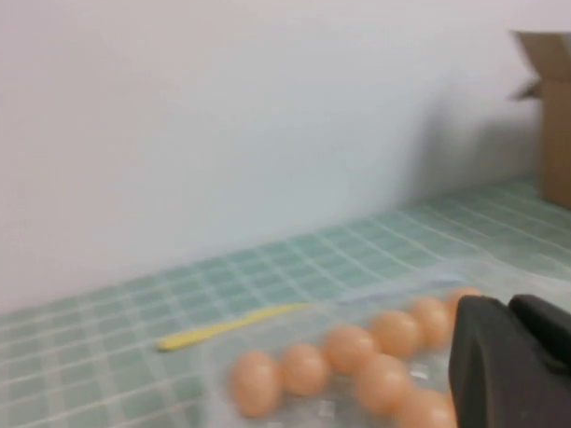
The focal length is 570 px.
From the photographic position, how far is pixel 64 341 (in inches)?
22.56

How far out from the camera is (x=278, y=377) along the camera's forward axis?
17.32 inches

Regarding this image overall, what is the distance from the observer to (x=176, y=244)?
0.692 metres

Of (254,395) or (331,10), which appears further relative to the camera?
(331,10)

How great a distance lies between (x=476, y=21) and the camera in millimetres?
753

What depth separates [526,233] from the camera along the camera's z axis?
0.686 m

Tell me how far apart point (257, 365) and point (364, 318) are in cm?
12.9

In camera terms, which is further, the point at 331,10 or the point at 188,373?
the point at 331,10

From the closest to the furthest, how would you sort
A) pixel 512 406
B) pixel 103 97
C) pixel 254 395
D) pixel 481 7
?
pixel 512 406 < pixel 254 395 < pixel 103 97 < pixel 481 7

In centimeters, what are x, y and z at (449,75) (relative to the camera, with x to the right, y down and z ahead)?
(21.9, -18.6, 76.4)

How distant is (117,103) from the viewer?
0.606 meters

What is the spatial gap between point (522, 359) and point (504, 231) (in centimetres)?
65.5

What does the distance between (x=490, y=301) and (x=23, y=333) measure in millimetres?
585

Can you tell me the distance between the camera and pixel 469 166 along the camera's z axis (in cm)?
83.4

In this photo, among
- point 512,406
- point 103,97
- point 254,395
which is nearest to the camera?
point 512,406

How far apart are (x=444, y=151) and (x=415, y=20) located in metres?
0.188

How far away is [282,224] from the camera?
29.14 inches

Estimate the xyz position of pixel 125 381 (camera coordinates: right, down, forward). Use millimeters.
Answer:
(-141, 148, 502)

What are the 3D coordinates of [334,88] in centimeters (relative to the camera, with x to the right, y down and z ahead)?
(6.0, -15.6, 70.3)

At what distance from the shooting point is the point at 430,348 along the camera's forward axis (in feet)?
1.514

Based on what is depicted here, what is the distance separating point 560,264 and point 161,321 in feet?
1.395

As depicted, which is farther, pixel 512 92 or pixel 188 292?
pixel 512 92

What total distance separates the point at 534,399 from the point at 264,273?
593 mm
